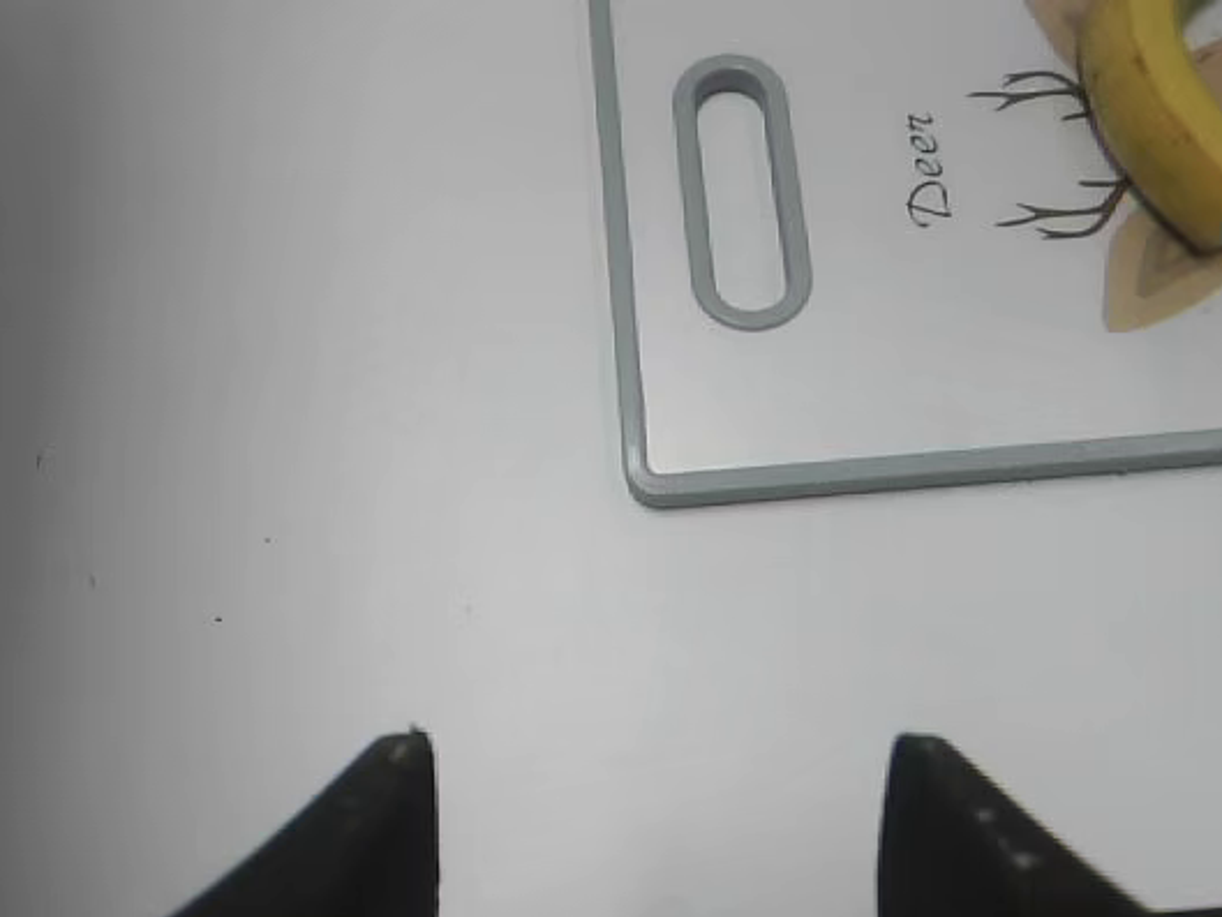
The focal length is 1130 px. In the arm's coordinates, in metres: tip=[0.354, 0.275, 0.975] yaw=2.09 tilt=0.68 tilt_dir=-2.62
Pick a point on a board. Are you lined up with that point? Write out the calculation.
Board: at (860, 391)
Where the gripper would land if lowered straight down: (642, 875)
Offset right in the picture: about 0.069 m
Offset up in the picture: about 0.152 m
Picture right, in the arm's axes = (cos(yaw), sin(yaw)) = (cos(2.09), sin(2.09)) = (-0.496, 0.868)
Picture up, in the arm's axes = (-sin(yaw), cos(yaw)) = (-0.868, -0.496)
Move = offset right * picture right + offset up * picture up = 0.069 * (-0.496, 0.868) + 0.152 * (-0.868, -0.496) = (-0.166, -0.015) m
Goal = tip + move = (0.354, 0.275) + (-0.166, -0.015) = (0.188, 0.260) m
Length of the move = sqrt((-0.166)^2 + (-0.015)^2) = 0.167 m
Lined up (within 0.02 m)? 0.167 >= 0.02, so no
